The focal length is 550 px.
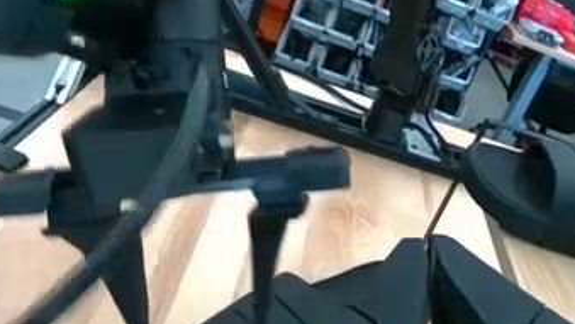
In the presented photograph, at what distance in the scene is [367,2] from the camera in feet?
6.58

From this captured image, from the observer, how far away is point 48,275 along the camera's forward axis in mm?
412

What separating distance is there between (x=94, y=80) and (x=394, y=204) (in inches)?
14.29

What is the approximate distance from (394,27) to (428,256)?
56.1 cm

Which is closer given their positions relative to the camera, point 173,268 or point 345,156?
point 345,156

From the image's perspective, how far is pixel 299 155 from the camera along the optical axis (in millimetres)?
284

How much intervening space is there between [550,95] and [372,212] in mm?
2279

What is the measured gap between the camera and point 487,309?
0.07 m

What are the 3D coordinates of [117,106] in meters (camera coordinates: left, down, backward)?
(0.069, -0.023, -0.241)

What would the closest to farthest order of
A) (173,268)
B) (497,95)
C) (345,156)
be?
(345,156)
(173,268)
(497,95)

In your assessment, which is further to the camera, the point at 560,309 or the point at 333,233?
the point at 333,233

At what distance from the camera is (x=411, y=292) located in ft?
0.25

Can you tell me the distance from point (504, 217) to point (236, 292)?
214 mm

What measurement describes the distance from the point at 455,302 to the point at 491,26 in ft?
6.74

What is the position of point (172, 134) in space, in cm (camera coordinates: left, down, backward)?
(4.5, -1.1, -22.8)

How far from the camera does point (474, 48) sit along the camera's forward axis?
200.0 cm

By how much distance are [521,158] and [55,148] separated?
407mm

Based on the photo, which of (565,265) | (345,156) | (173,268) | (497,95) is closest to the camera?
(345,156)

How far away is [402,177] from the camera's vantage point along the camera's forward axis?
2.198 feet

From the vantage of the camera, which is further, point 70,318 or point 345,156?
point 70,318

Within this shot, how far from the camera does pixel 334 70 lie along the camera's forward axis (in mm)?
2169

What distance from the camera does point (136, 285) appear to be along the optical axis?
0.32 metres

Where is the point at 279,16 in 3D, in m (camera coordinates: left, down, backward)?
(0.026, -0.601, -2.295)
